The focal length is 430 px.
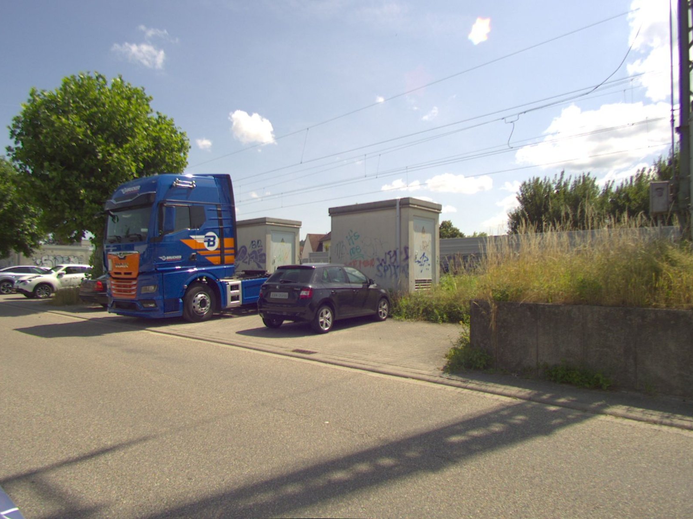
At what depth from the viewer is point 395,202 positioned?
1256 centimetres

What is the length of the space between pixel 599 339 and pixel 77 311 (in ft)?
47.0

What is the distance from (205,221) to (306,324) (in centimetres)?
413

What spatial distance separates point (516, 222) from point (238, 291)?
984 inches

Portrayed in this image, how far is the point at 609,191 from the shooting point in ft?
89.8

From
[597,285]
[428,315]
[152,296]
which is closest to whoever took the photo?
[597,285]

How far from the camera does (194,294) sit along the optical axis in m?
10.7

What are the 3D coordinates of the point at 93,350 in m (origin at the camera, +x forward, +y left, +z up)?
(14.87, 9.04, -3.17)

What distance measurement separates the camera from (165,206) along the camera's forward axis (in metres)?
9.99

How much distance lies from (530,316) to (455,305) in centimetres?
564

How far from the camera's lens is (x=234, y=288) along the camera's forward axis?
12.0m

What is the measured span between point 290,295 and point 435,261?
597 cm

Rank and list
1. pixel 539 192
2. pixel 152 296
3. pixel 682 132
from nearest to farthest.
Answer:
pixel 682 132
pixel 152 296
pixel 539 192

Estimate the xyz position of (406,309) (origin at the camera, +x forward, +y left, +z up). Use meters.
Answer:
(11.56, -1.58, -1.27)

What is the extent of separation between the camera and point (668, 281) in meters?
5.07

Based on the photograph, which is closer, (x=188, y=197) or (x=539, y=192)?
(x=188, y=197)

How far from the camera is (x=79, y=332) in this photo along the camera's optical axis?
30.5 feet

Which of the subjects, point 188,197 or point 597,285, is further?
point 188,197

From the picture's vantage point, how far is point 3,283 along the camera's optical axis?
71.9ft

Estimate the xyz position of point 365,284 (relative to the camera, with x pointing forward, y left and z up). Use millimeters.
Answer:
(10471, -443, -583)

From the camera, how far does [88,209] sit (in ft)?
46.9

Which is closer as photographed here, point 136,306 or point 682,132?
point 682,132

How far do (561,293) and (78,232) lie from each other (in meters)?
16.1
